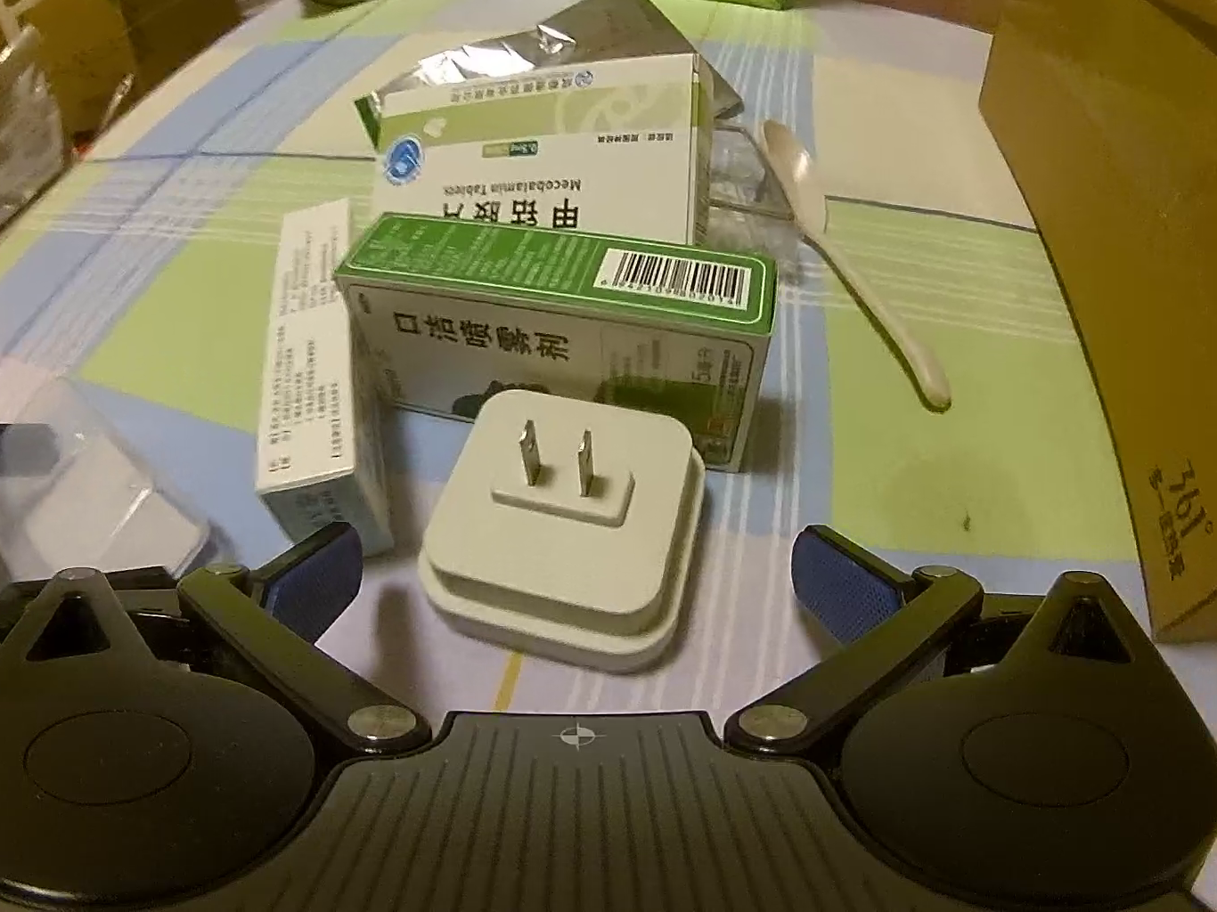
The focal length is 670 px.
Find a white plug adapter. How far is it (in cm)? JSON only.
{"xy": [569, 529], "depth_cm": 14.6}
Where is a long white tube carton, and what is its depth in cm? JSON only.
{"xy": [314, 378], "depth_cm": 16.6}
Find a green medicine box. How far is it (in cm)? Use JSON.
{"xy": [569, 325], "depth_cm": 16.3}
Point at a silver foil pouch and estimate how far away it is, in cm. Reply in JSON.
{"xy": [578, 29], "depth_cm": 26.6}
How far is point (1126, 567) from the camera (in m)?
0.147
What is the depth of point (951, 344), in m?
0.215
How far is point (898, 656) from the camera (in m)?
0.068
